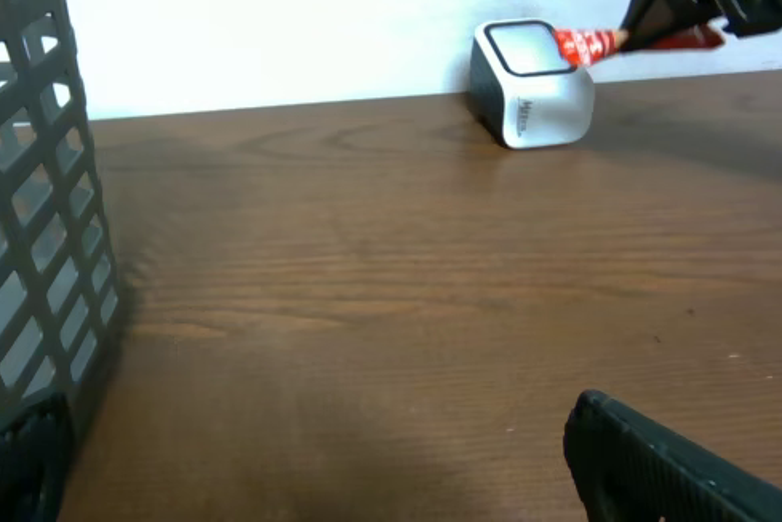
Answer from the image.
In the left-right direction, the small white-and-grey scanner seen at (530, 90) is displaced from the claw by 19 cm right.
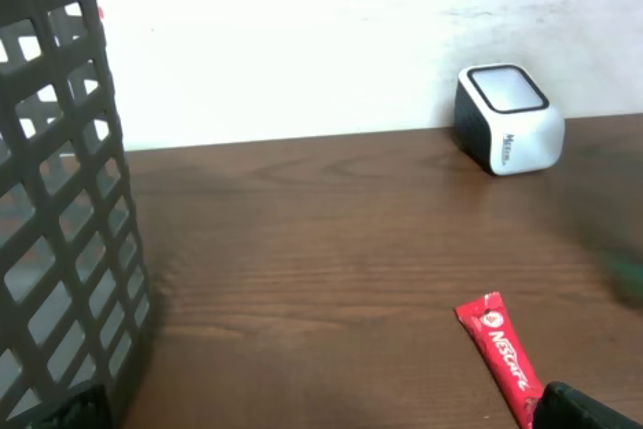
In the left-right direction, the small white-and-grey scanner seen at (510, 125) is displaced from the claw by 20 cm right.
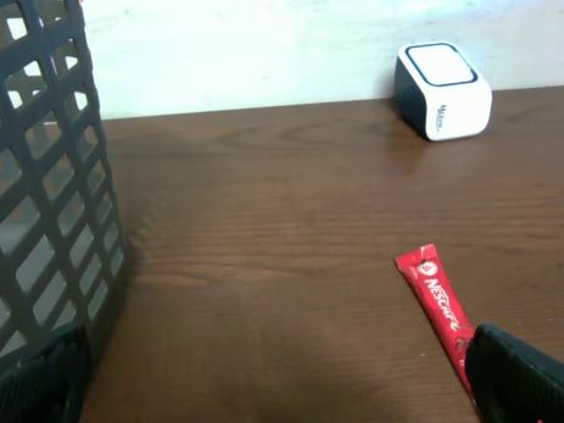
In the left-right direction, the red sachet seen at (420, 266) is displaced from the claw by 11 cm right.
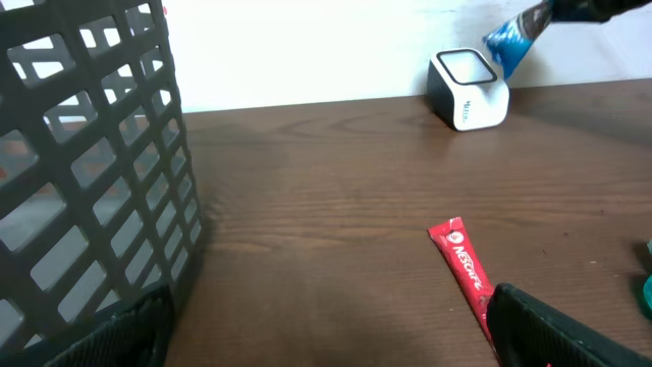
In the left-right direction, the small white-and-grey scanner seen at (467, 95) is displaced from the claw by 19 cm right.
